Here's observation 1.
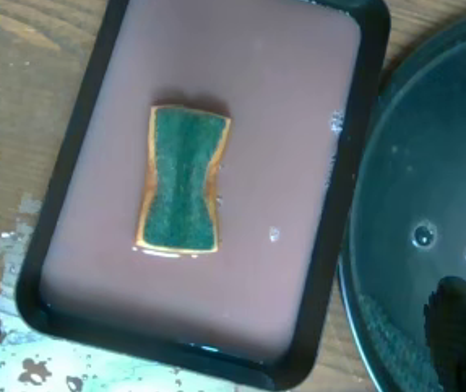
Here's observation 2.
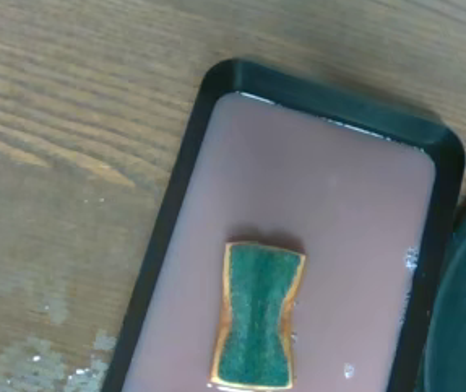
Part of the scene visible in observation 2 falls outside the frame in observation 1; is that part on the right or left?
Left
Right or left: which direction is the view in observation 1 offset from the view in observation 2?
Right
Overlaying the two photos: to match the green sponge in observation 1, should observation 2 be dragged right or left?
Left
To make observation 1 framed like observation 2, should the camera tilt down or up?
Up
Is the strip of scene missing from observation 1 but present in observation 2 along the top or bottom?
Top
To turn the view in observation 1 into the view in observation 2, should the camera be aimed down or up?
Up
